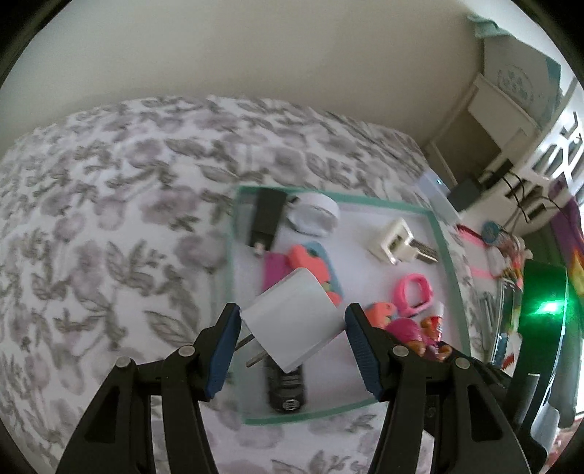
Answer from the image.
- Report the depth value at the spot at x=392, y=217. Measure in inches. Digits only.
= 11.8
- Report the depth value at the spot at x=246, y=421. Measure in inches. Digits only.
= 5.4
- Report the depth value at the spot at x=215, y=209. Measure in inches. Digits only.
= 9.6
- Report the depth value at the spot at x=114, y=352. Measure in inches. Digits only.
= 5.9
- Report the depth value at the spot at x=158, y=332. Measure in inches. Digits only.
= 6.8
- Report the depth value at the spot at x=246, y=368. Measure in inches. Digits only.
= 7.0
